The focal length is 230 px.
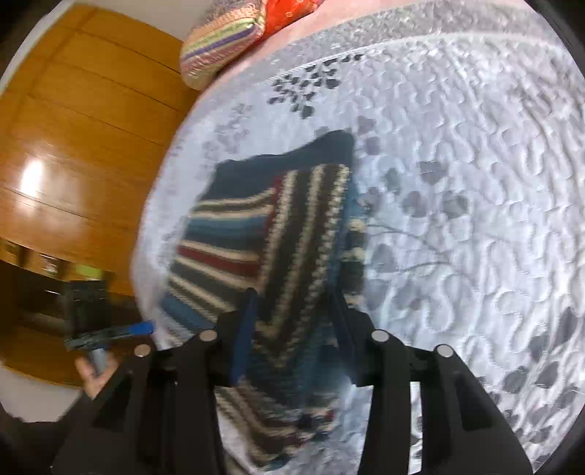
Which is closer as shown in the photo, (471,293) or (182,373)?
(182,373)

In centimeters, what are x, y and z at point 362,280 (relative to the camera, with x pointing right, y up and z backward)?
(5.6, -3.3, -17.4)

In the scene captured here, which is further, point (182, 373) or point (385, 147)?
point (385, 147)

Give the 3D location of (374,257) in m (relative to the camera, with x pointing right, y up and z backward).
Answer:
(0.065, -0.014, -0.173)

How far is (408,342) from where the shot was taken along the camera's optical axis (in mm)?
136

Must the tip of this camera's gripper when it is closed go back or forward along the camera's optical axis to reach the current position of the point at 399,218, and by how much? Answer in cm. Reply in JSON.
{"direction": "forward", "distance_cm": 3.5}

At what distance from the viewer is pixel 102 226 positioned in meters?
1.373

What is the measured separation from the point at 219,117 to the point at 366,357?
61.7 centimetres

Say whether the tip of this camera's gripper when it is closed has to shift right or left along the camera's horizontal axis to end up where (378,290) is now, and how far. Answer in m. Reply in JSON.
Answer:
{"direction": "right", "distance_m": 0.064}

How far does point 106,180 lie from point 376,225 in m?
2.026

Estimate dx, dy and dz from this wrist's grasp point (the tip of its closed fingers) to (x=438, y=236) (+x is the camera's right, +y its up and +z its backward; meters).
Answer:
(0.108, 0.039, -0.014)

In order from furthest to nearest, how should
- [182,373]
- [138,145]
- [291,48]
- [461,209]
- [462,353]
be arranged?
[138,145] → [291,48] → [461,209] → [462,353] → [182,373]

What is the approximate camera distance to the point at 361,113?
8.72 inches

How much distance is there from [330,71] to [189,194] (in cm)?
39.9

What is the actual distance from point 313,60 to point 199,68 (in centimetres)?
53.5

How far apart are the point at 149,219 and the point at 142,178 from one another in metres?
1.215

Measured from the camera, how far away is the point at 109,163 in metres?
1.302

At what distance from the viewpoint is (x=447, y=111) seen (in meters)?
0.153

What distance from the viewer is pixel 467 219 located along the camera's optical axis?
5.18 inches

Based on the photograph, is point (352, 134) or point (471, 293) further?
point (352, 134)

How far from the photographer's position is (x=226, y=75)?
65.5 cm

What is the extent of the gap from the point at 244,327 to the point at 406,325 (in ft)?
0.387

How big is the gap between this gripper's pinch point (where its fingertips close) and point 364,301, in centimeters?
6.8

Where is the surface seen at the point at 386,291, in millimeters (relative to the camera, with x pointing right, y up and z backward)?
(71, -39, -158)

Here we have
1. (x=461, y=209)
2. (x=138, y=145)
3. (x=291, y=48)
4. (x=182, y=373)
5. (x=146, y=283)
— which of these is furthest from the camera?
(x=138, y=145)

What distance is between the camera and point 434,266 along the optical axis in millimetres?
142

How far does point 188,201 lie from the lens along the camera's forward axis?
471 mm
